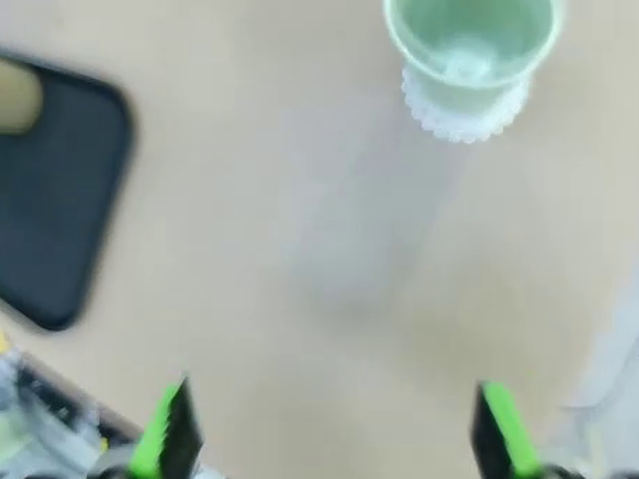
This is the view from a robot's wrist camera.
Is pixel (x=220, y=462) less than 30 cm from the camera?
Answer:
nope
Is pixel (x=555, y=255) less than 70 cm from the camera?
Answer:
yep
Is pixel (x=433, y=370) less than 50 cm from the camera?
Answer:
yep
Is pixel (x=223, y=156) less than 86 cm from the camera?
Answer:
yep
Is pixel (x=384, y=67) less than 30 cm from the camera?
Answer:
nope
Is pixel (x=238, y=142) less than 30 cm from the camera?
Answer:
nope
